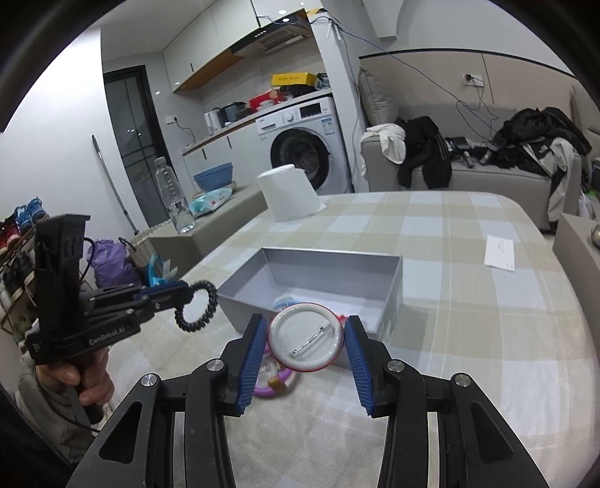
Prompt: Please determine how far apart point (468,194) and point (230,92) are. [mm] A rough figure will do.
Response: 2540 millimeters

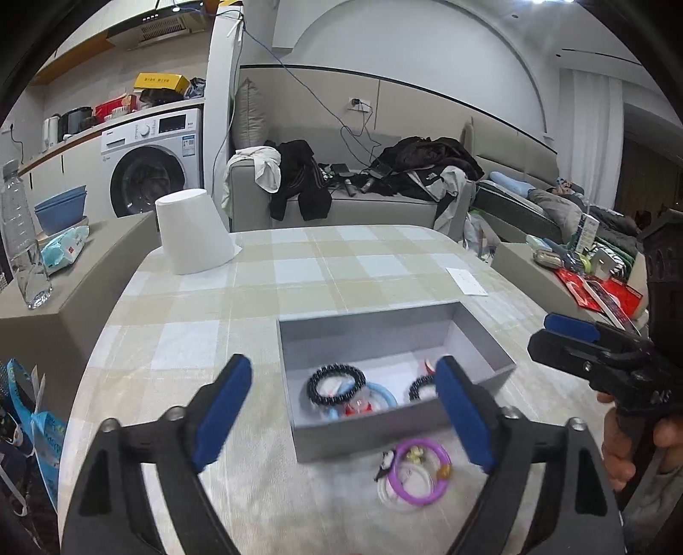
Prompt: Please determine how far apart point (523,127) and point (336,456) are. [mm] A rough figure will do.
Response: 3269 millimeters

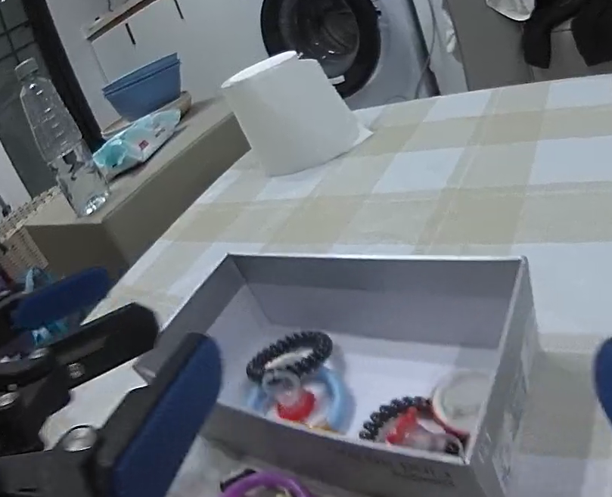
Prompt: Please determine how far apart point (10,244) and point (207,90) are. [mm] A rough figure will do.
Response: 1184 millimeters

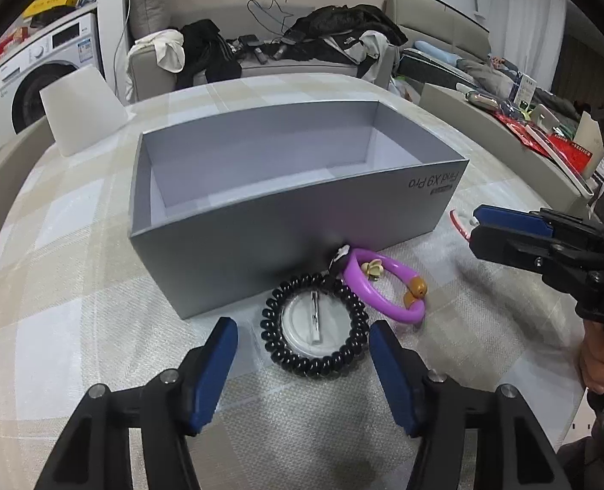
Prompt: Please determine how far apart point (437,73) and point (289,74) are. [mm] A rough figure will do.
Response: 1652 millimeters

